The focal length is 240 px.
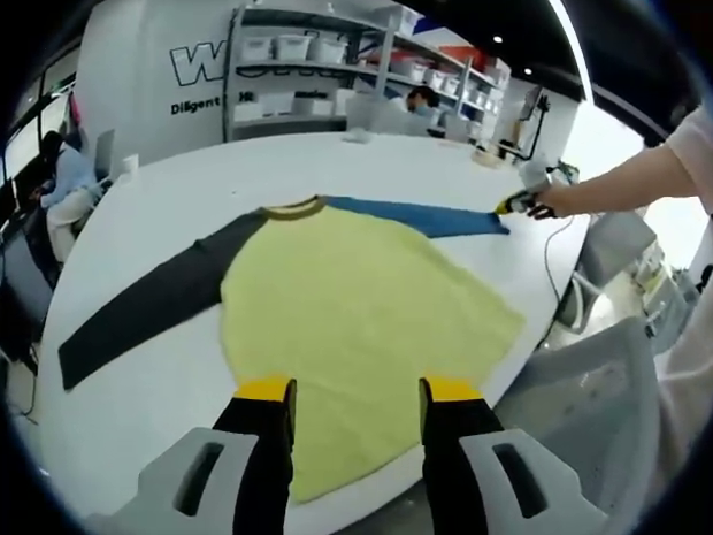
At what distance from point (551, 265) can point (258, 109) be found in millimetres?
2244

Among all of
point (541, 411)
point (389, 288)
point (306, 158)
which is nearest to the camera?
point (541, 411)

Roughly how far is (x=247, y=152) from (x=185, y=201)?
391mm

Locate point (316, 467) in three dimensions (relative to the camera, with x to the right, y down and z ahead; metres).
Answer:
(-0.035, 0.167, 0.151)

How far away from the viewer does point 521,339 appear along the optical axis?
274mm

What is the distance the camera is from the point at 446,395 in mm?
85

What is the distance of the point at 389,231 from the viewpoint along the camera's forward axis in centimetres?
41.4

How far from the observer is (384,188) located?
585 millimetres

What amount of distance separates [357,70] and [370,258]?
93.64 inches

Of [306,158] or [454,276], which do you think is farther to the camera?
[306,158]

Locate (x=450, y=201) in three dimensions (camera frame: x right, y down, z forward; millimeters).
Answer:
(244, -172, 590)

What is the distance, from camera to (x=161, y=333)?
214mm

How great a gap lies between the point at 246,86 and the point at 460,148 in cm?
217.0

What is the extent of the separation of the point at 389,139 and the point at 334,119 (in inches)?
52.31

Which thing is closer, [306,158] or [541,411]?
[541,411]

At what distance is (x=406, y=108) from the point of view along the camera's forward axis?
5.278 feet

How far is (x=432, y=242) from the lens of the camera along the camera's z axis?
42.6 cm

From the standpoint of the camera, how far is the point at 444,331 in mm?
277

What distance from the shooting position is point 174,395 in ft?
0.549

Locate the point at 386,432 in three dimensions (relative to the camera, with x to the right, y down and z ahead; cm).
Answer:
(2.7, 14.9, 18.4)

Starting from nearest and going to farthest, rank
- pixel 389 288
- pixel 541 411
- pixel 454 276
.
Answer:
1. pixel 541 411
2. pixel 389 288
3. pixel 454 276

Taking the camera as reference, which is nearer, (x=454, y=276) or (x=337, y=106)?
(x=454, y=276)

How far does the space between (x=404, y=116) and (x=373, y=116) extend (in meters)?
0.236
